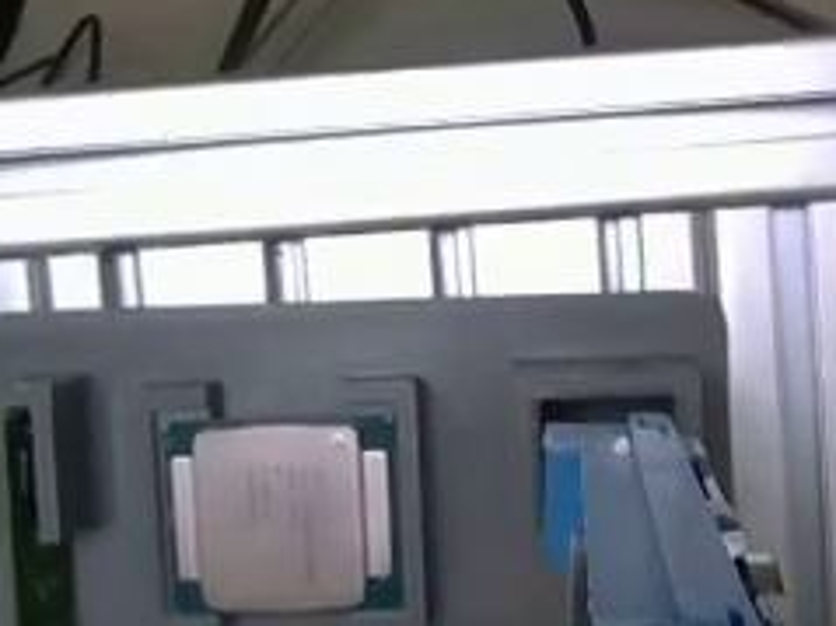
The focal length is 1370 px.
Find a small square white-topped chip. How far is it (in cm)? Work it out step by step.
Pixel: (274, 487)
Edges: (279, 428), (279, 610)
Size in pixels = 610 − 428 = 182 px
Physical size ≈ 4.1 cm
Depth = focal length × physical size / size in pixels = 1370 × 4.1 / 182 = 30.9 cm
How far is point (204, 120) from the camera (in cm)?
32.2
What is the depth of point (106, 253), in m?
0.326
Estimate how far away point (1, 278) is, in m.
0.325
